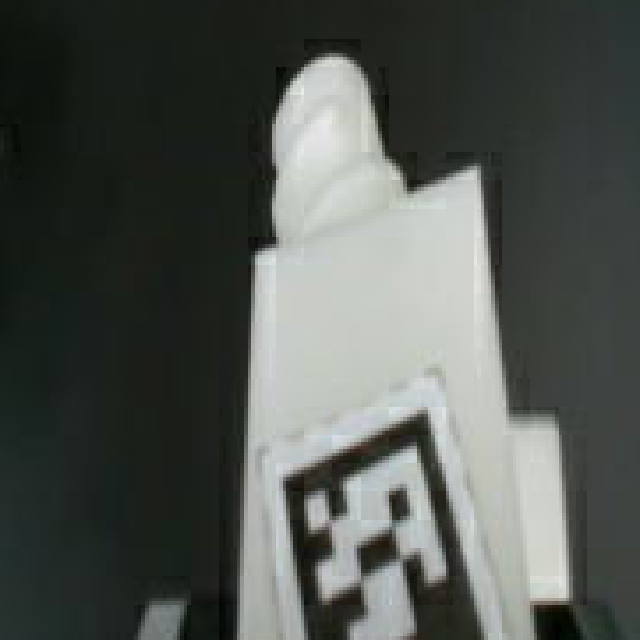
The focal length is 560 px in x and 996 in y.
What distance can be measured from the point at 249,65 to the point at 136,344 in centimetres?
7.0

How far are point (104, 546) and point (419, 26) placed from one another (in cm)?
15.3

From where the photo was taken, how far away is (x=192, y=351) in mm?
191

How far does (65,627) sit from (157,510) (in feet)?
0.110

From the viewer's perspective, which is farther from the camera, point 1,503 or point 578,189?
point 578,189

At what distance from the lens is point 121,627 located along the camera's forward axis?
0.177m

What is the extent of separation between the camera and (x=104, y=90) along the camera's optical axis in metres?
0.204

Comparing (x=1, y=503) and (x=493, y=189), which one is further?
(x=493, y=189)

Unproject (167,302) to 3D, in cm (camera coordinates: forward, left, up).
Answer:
(19.3, 5.2, 0.3)

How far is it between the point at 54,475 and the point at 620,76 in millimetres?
220

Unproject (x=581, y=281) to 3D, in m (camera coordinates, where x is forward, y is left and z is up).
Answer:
(0.201, -0.095, 0.008)

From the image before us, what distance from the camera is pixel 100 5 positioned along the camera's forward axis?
0.686 ft

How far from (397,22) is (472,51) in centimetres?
2.9

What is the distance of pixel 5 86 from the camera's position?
0.665 feet

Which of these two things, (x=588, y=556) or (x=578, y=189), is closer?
(x=588, y=556)

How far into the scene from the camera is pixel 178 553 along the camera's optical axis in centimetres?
18.1

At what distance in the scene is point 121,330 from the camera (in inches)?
7.52

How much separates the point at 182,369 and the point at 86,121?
62 millimetres

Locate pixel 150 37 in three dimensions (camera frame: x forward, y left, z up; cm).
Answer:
(20.8, 6.2, 5.8)

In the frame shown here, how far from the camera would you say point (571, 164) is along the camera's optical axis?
20.8 centimetres

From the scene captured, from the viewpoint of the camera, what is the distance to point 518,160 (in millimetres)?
207
